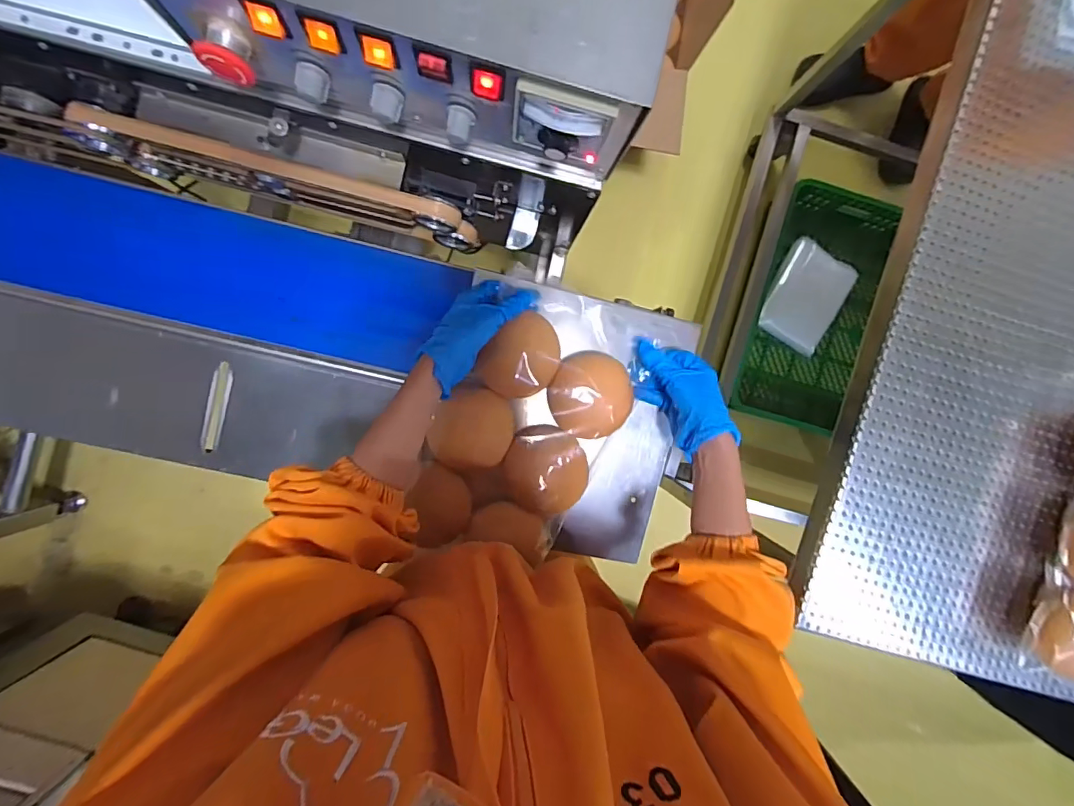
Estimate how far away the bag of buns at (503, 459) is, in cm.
56.4
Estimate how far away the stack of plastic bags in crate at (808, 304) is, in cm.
138.1
